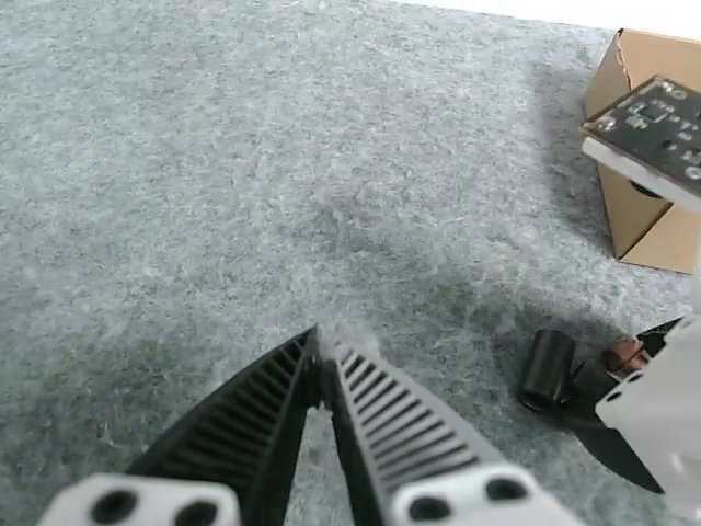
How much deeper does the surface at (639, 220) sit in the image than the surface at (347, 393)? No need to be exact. about 143 mm
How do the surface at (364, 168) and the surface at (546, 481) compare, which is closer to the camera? the surface at (546, 481)
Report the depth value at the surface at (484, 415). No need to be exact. about 211 mm
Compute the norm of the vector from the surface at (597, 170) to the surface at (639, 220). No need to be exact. about 70 mm
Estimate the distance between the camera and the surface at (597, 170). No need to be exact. about 308 mm
